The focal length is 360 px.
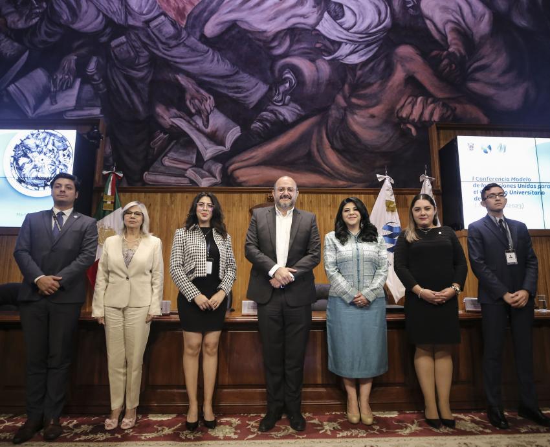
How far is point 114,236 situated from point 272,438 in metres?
1.74

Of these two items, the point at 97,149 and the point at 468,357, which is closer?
the point at 468,357

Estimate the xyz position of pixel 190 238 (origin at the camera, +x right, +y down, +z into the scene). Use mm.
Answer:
(-606, 109, 2561)

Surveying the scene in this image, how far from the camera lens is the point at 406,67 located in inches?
200

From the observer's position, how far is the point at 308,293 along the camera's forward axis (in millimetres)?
2469

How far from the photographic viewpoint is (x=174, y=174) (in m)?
4.83

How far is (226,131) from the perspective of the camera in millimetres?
4883

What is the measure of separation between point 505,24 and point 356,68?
2280 mm

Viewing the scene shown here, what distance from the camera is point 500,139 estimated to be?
4820 mm

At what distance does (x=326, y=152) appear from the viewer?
4895 millimetres

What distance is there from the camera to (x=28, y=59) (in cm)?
497

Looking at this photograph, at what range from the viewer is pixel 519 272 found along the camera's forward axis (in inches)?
105

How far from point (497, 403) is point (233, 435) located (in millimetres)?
1826

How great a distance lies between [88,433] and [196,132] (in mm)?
3651

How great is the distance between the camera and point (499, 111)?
16.6ft

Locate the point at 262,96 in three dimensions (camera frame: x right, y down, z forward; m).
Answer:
(-0.17, -1.76, 4.95)

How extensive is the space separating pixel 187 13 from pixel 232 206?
2780mm

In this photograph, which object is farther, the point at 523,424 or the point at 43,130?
the point at 43,130

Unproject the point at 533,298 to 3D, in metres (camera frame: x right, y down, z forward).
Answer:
(1.92, 0.55, 2.65)

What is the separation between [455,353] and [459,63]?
166 inches
